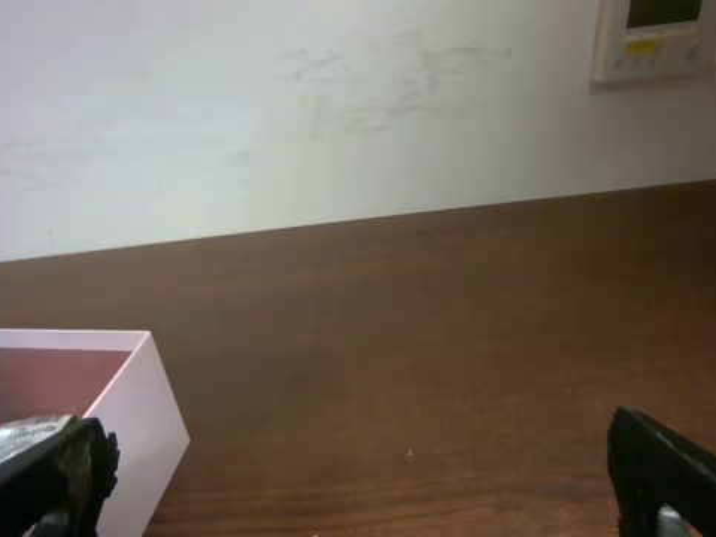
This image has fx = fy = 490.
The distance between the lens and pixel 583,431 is 30.7cm.
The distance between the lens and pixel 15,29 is 49.5cm.
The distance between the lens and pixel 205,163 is 58.1cm.
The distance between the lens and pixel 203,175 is 58.8cm.
